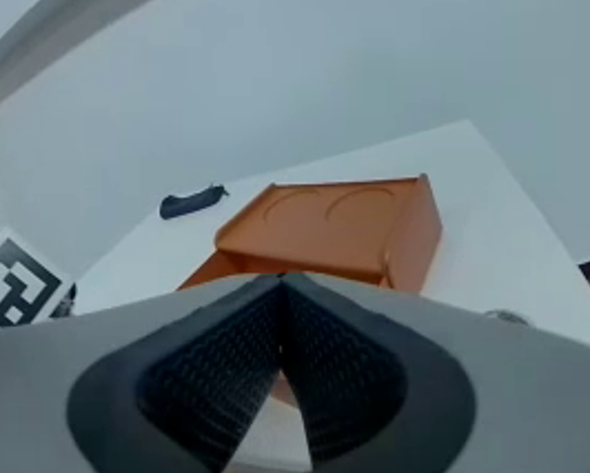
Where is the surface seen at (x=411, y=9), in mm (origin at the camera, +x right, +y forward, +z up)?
(294, 653, 522)

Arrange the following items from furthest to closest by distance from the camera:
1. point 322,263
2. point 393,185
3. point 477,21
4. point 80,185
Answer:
point 80,185
point 477,21
point 393,185
point 322,263

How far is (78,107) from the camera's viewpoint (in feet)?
3.601

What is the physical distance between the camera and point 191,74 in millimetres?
898

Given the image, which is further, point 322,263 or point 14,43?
point 14,43

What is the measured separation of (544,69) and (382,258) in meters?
0.773

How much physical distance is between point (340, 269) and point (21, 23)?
1.331 metres

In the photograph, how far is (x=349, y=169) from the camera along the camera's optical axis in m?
0.663

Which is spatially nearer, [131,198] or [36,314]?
[36,314]

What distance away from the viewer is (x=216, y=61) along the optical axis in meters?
0.852

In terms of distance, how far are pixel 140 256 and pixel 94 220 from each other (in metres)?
0.998

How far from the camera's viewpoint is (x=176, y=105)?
97.8cm

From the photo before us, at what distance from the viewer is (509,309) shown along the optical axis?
0.286 m

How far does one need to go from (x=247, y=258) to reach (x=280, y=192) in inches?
5.30

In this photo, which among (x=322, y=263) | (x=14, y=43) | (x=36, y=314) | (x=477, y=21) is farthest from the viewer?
(x=14, y=43)

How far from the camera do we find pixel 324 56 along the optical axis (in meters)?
0.775

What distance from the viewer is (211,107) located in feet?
3.116

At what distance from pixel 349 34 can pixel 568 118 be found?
2.109 feet

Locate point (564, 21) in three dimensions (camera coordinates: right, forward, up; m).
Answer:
(0.681, 0.574, 0.459)

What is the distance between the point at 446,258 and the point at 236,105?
2.512 feet

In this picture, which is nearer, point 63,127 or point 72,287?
point 72,287

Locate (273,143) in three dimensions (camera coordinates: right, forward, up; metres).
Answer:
(-0.063, 0.970, 0.271)

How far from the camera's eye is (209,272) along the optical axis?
0.448 m
